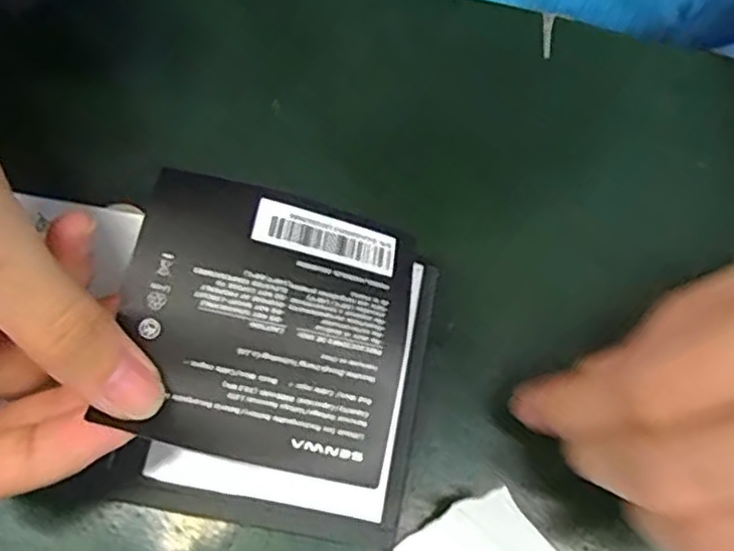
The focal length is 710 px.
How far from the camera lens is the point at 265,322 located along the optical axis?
19.6 cm

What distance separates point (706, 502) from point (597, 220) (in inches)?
5.74

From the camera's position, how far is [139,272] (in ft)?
0.64

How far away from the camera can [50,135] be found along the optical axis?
264mm

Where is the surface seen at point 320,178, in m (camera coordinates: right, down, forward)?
(-0.020, -0.041, 0.300)

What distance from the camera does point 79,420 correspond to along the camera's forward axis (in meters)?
0.18

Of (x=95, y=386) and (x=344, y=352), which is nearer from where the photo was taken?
(x=95, y=386)

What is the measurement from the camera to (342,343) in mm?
199

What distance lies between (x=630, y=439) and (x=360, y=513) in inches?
3.36

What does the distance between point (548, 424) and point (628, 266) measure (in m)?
0.10

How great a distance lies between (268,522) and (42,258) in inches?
3.93

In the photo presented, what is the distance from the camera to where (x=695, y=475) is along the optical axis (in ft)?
0.50

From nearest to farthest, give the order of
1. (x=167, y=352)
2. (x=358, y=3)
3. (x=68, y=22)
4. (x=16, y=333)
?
(x=16, y=333) → (x=167, y=352) → (x=68, y=22) → (x=358, y=3)

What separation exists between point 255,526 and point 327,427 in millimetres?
41

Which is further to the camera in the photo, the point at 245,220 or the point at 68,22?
the point at 68,22

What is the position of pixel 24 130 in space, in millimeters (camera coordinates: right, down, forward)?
(-124, -53, 258)

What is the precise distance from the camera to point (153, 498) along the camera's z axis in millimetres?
209

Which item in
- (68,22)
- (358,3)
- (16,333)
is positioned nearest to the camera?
(16,333)

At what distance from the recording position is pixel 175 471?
212mm

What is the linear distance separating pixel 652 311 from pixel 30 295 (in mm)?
159

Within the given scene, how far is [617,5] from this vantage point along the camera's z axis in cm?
29.3

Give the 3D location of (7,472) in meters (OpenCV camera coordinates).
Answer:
(-0.088, 0.048, 0.174)

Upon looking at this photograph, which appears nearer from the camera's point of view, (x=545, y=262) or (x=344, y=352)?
(x=344, y=352)
